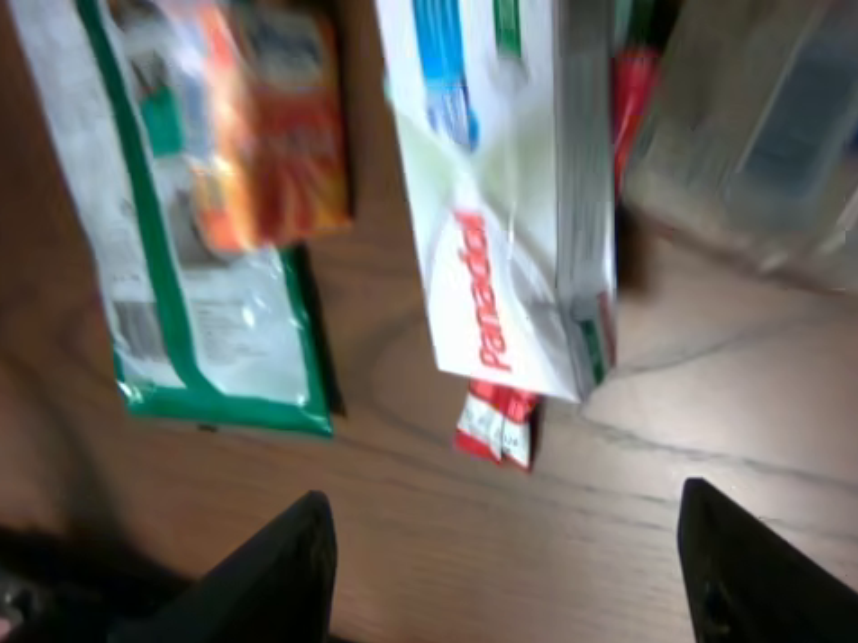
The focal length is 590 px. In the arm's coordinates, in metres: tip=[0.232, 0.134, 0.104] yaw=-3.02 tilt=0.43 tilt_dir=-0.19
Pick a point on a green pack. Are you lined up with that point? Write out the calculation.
Green pack: at (208, 317)
Spot straight below the gripper: (607, 374)
Gap right in the image ≈ -0.184 m
Gap up in the image ≈ -0.013 m (as if seen from straight overhead; perspective puts the point's pixel above the landing spot)
Image right, in the arm's axes = (cos(yaw), sin(yaw)) = (cos(-3.02), sin(-3.02)) = (-0.993, -0.121)
Image up, in the arm's axes = (-sin(yaw), cos(yaw)) = (0.121, -0.993)
Move = gap right × image right + gap up × image up = -0.184 × (-0.993, -0.121) + (-0.013) × (0.121, -0.993) = (0.181, 0.035) m
Target = tip + move = (0.232, 0.134) + (0.181, 0.035) = (0.413, 0.169) m
Length of the move = √(0.181² + 0.035²) = 0.184 m
Lined up (within 0.02 m)? 0.184 ≥ 0.02, so no
